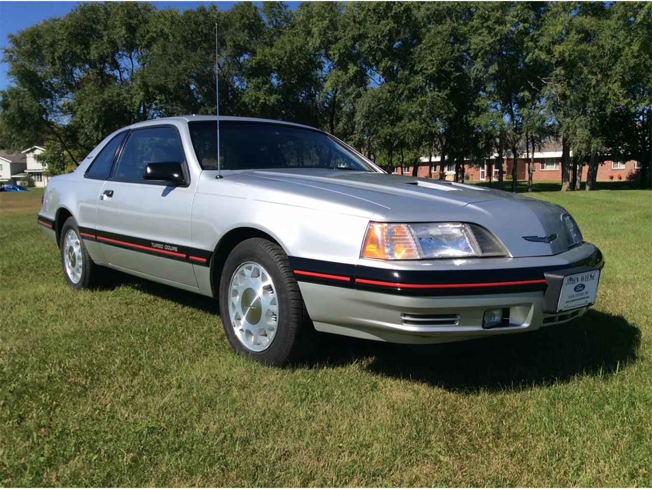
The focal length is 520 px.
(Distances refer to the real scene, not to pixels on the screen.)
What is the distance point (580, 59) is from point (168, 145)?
3214cm

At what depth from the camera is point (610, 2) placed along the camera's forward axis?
34.0 meters

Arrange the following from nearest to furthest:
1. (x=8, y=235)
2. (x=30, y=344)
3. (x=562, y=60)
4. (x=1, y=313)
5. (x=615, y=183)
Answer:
1. (x=30, y=344)
2. (x=1, y=313)
3. (x=8, y=235)
4. (x=562, y=60)
5. (x=615, y=183)

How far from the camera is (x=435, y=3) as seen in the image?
1243 inches

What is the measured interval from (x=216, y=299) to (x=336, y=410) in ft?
7.40

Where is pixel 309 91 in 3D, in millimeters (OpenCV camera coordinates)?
(-1070, -9892, 33438)

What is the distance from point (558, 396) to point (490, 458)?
763 mm

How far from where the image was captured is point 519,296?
2.60m

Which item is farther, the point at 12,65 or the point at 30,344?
the point at 12,65

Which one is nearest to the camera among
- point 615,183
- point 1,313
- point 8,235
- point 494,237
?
point 494,237

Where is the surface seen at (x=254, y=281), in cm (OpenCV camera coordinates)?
(-43, 22, 313)

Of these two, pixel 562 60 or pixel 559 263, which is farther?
pixel 562 60

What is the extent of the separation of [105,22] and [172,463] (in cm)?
4054

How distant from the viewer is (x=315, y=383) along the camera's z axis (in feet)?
9.39

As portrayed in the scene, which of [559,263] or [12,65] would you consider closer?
[559,263]

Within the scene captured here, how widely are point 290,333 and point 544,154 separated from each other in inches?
2587

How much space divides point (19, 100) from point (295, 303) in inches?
1544

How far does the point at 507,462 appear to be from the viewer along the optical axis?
2.17m

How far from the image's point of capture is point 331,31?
3225 cm

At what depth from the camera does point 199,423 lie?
244 centimetres

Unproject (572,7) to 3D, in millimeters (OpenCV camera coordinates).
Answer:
(15841, -15219, 33281)

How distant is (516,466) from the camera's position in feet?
7.01

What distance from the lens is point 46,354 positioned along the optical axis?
131 inches
